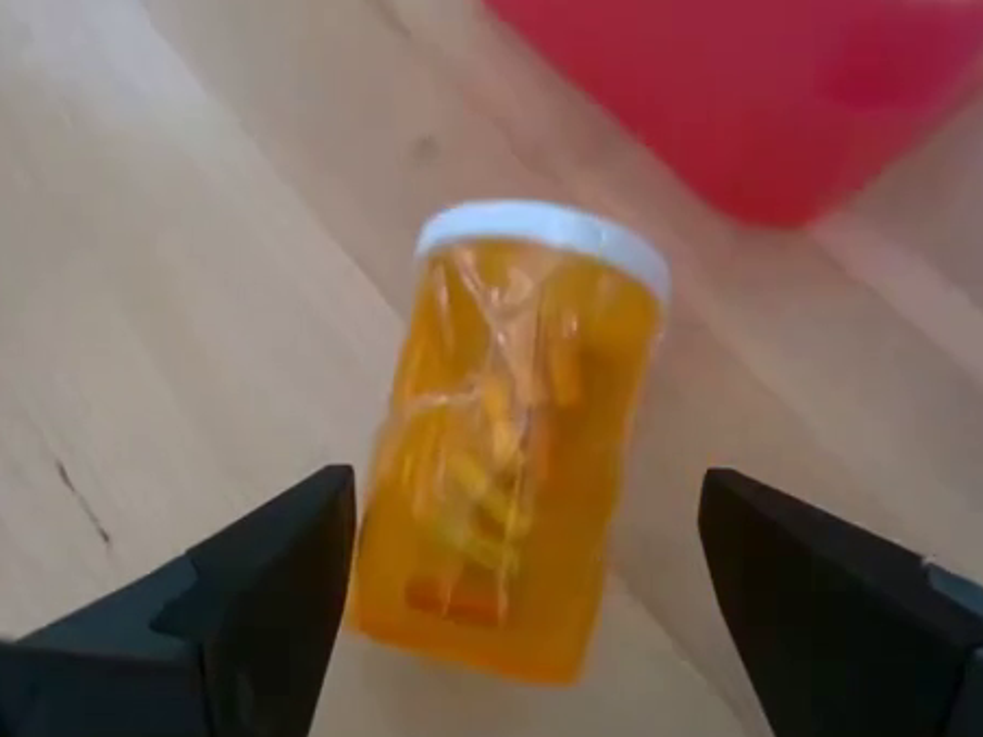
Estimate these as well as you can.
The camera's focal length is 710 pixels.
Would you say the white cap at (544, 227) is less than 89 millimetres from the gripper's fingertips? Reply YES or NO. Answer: YES
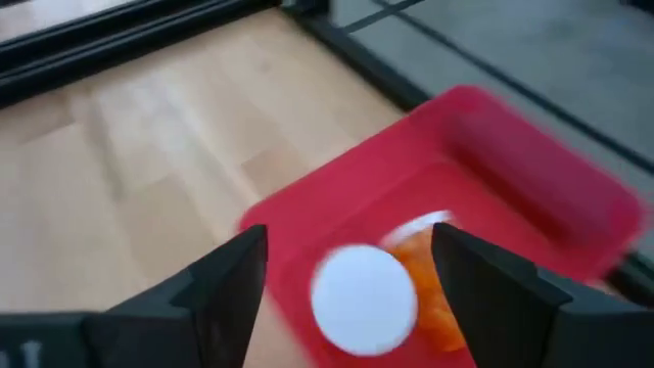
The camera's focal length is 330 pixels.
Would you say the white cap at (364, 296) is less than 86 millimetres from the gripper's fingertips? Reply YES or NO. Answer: YES
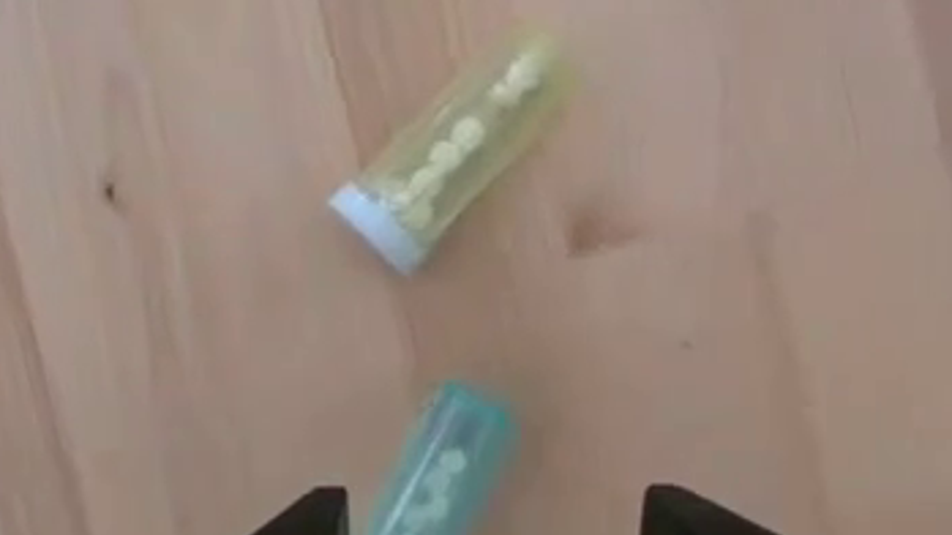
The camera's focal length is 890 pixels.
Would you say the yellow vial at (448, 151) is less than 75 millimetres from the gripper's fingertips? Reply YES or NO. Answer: NO
